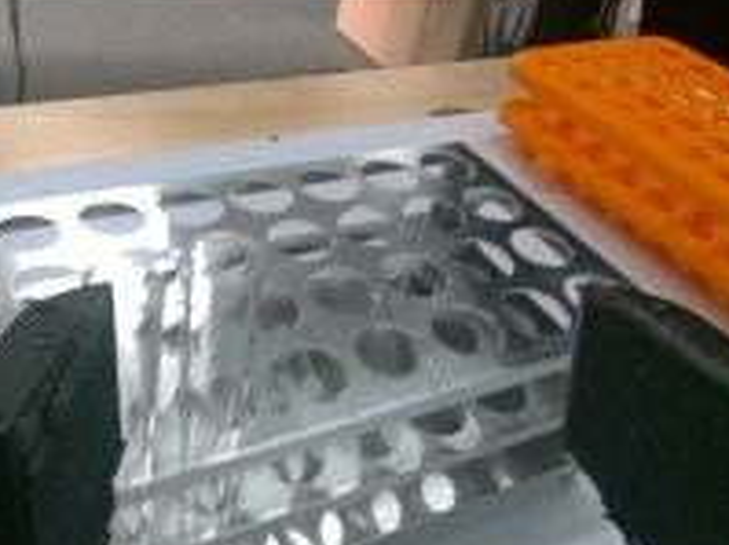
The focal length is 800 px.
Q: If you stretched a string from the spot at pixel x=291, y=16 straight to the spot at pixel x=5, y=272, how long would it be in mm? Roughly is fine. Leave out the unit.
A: 2362
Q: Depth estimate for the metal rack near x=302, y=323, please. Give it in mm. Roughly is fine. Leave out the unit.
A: 197
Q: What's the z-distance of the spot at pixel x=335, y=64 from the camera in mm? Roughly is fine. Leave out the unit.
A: 2204
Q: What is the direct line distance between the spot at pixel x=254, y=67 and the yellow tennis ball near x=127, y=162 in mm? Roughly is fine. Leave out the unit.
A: no yellow tennis ball in view
